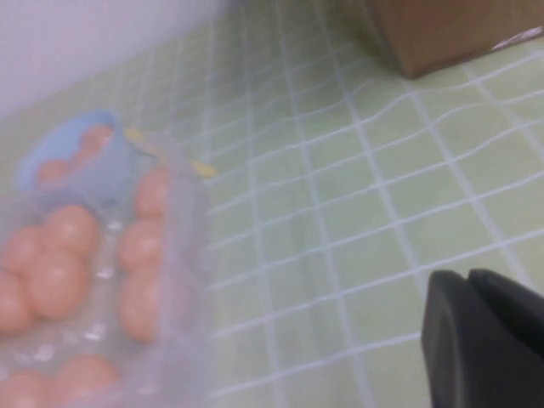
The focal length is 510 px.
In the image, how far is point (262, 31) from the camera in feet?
2.11

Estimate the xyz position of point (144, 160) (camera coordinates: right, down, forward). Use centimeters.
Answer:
(-10.8, -4.5, 46.4)

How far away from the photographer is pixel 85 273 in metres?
0.42

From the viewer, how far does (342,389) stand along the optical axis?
0.27 m

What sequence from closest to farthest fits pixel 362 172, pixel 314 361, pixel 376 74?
pixel 314 361 → pixel 362 172 → pixel 376 74

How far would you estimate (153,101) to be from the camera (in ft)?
2.09

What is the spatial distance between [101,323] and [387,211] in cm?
22.5

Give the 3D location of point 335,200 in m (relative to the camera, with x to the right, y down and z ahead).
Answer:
(0.050, -0.007, 0.369)

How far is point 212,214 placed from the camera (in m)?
0.42

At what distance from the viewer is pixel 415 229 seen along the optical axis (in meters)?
0.32

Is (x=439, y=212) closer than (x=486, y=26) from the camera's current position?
Yes

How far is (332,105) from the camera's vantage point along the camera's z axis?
45.5 cm

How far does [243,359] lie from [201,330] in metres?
0.04

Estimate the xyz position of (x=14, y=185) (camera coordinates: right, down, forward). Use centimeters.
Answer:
(-31.0, -3.0, 64.0)

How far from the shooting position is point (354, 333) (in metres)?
0.29

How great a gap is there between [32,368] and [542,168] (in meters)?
0.38

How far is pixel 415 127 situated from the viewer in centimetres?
38.5

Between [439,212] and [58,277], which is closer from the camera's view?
[439,212]

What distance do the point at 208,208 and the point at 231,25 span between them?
37.0cm

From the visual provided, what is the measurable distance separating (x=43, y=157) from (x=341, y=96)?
0.32 metres

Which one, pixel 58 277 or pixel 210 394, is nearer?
pixel 210 394

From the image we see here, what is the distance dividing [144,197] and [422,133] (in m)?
0.22

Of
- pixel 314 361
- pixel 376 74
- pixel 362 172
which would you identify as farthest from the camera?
pixel 376 74
